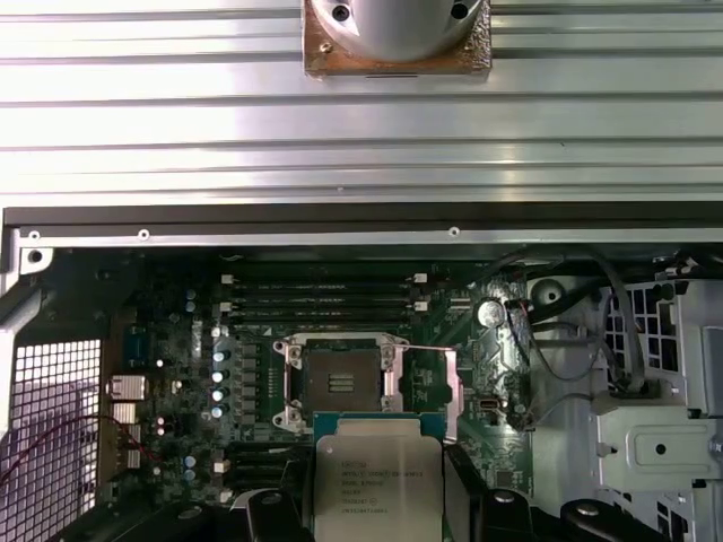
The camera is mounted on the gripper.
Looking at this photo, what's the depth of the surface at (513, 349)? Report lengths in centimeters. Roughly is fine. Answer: 34 cm
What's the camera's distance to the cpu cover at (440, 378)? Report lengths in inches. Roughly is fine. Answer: 13 in
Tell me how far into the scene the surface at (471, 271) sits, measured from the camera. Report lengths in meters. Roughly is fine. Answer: 0.35 m
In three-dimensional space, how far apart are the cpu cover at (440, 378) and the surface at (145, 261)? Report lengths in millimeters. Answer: 241 mm
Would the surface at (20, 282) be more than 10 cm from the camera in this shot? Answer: yes
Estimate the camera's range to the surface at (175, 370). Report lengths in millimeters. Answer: 339 mm
